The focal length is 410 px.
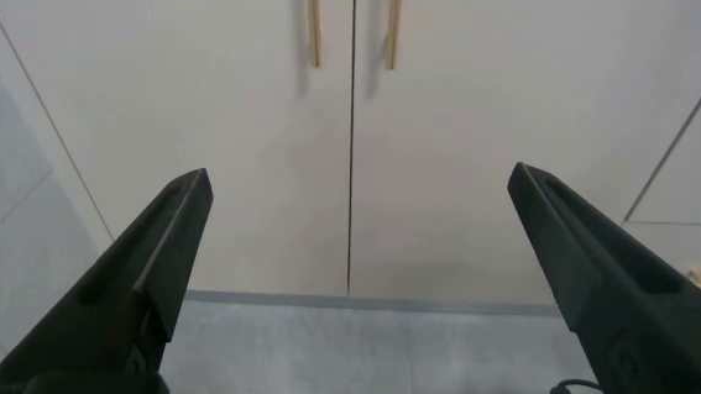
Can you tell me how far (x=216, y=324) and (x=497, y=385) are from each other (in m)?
0.550

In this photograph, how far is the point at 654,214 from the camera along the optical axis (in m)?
0.603

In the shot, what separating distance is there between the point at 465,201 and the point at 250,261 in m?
0.366

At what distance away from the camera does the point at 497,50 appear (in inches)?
17.47

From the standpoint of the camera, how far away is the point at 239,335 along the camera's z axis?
783mm

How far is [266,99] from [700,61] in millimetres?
492

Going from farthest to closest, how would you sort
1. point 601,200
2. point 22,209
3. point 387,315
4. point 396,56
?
1. point 387,315
2. point 601,200
3. point 22,209
4. point 396,56

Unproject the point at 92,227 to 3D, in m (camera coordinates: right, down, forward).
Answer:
(-0.422, 0.051, 0.628)

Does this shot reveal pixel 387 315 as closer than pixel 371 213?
No

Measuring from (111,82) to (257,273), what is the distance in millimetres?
381

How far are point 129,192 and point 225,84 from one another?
0.809 ft

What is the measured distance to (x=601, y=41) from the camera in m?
0.438

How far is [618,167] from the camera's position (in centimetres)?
54.9

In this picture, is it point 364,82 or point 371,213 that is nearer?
point 364,82

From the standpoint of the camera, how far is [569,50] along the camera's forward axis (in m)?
0.445

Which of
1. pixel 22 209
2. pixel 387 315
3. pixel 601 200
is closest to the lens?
pixel 22 209

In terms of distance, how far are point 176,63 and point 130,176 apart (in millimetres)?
200

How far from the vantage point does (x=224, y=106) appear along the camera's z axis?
1.604ft

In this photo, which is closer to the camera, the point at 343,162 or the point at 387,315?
the point at 343,162

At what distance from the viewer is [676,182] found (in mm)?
563

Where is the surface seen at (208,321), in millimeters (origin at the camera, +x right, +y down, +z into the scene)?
(-290, 254, 798)

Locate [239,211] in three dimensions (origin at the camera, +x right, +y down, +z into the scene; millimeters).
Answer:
(-171, 23, 604)

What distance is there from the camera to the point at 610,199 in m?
0.586
